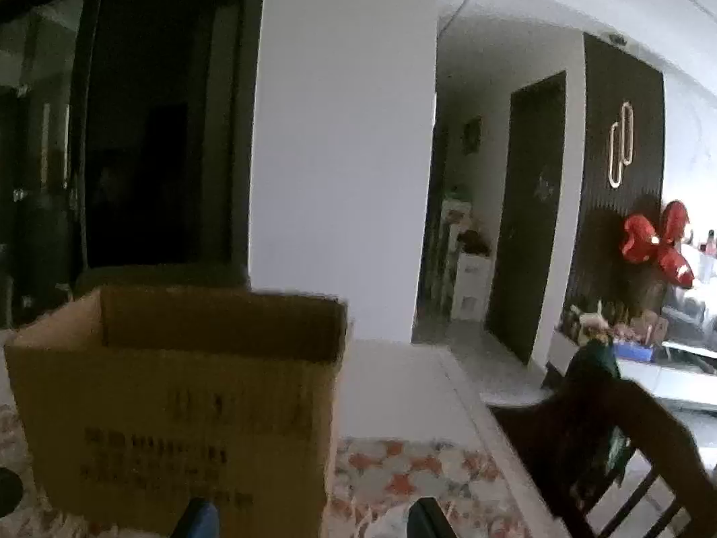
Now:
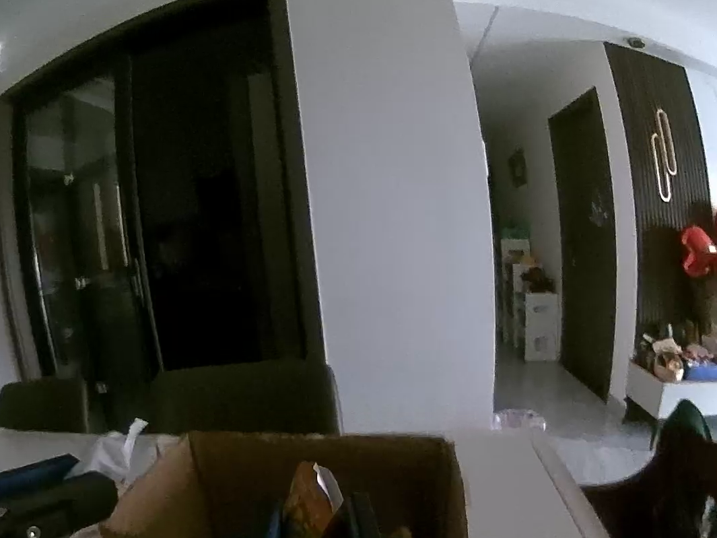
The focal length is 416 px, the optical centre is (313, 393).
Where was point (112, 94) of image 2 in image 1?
[79, 15]
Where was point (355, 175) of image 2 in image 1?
[301, 110]
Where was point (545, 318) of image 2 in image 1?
[476, 279]
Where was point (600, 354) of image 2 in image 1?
[526, 321]
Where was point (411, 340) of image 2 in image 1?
[335, 273]
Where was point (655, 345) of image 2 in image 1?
[582, 317]
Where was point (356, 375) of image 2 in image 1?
hidden
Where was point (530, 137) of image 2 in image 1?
[489, 107]
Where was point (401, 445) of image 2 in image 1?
[296, 303]
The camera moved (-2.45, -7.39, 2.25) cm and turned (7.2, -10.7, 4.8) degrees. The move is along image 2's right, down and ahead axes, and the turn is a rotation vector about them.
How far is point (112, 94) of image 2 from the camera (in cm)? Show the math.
In image 1: (79, 15)
Lens distortion: too large to triangulate
Depth by eye ≈ 130.0 cm
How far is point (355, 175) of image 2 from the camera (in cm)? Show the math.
In image 1: (301, 110)
Lens distortion: too large to triangulate
Depth by eye ≈ 120.6 cm
